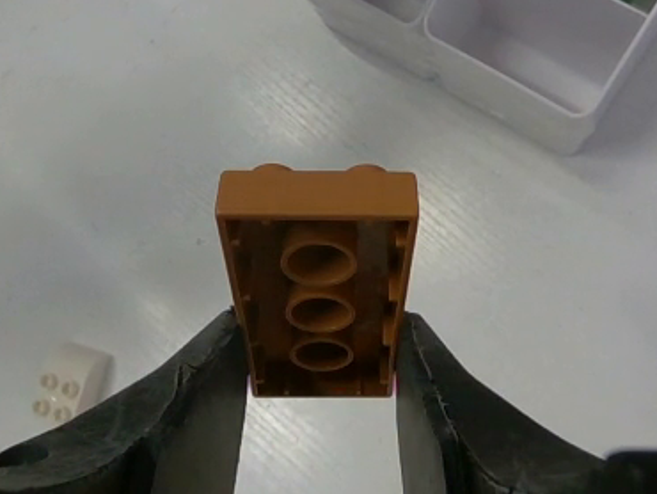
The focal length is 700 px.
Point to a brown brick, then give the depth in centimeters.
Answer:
[316,272], 12.4 centimeters

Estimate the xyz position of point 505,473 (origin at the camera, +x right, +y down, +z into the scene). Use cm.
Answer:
(1.7, 2.2, 6.7)

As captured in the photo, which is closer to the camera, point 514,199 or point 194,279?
point 514,199

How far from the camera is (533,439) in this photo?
81 millimetres

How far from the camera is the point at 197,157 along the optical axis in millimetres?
450

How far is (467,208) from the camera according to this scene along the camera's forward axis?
39.5 centimetres

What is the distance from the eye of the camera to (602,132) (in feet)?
1.251

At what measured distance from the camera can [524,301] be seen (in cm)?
37.8

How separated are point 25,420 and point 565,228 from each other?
0.355 m

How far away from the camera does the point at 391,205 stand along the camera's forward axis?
108mm

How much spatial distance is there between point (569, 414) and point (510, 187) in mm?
127

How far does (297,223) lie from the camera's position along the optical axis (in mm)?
117

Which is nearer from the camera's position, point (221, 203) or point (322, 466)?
point (221, 203)

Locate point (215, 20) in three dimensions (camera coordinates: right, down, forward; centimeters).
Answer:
(-7.5, -15.1, 46.5)

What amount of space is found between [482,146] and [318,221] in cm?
30.1

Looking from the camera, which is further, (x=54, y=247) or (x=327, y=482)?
(x=54, y=247)

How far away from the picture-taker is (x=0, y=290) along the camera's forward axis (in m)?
0.476

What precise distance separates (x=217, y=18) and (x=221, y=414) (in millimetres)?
396
